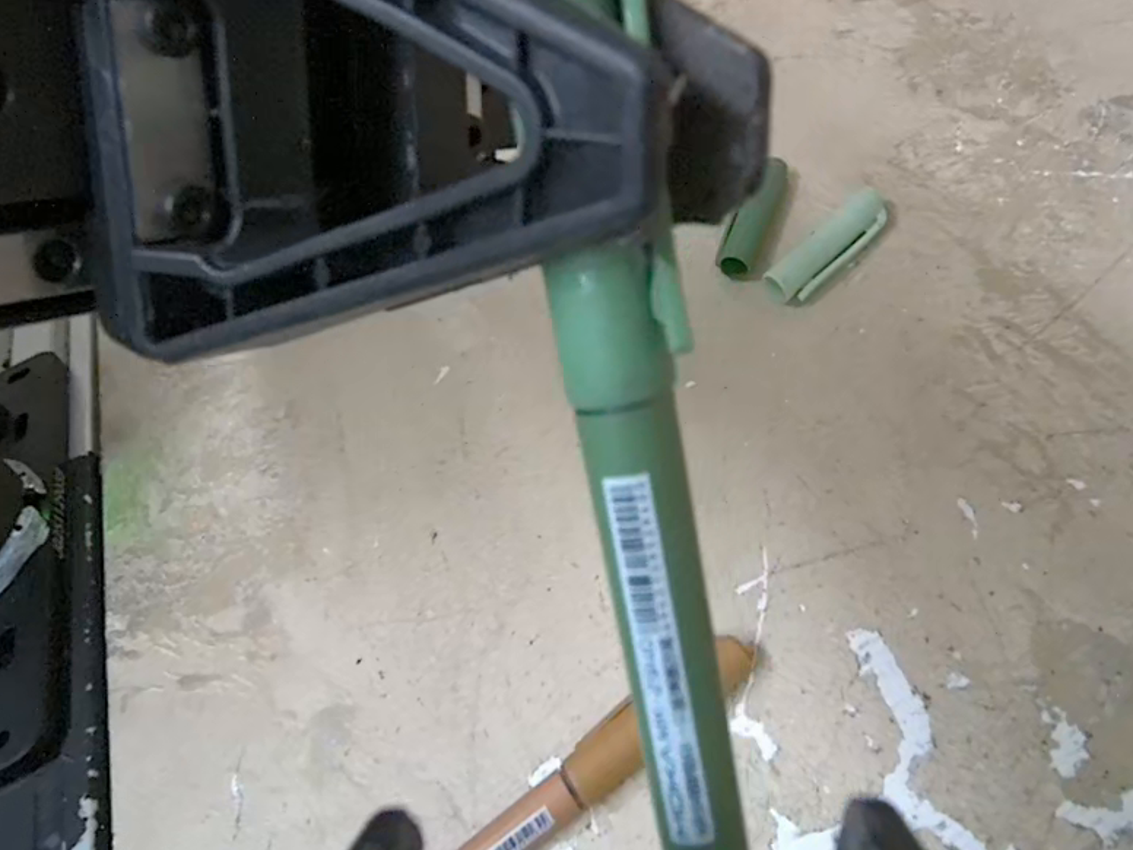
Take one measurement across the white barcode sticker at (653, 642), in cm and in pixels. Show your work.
Physical size ~ 4.0 cm
Endpoints: (624, 478), (690, 846)
Size in pixels = sqrt((690 - 624)**2 + (846 - 478)**2) = 374 px
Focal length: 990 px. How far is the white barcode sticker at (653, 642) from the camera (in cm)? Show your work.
Depth = focal length * physical size / size in pixels = 990 * 4.0 / 374 = 10.6 cm
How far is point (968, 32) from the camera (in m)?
0.45
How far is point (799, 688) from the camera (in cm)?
27.5
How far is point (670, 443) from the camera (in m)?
0.11
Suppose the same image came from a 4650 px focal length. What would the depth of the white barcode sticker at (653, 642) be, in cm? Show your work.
Depth = focal length * physical size / size in pixels = 4650 * 4.0 / 374 = 49.7 cm
